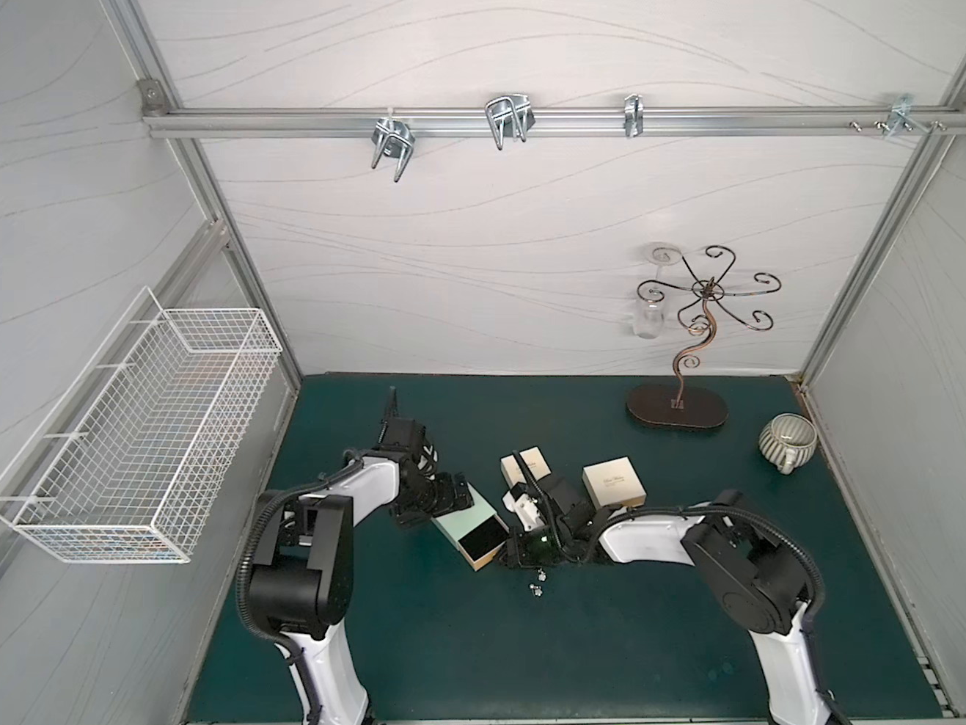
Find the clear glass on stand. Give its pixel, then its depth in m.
(649, 307), 1.054 m
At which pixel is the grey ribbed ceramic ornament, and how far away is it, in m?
(790, 439), 1.109 m
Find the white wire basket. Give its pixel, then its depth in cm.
(190, 389), 77.2 cm
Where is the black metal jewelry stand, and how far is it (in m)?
(701, 408), 1.173 m
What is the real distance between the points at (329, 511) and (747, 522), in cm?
43.3
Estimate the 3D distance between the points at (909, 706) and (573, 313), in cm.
91.4
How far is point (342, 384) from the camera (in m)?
1.232
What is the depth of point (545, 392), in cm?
119.7
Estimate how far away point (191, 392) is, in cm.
77.0
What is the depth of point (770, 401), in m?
1.214
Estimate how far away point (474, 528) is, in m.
0.942
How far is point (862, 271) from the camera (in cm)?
103.8
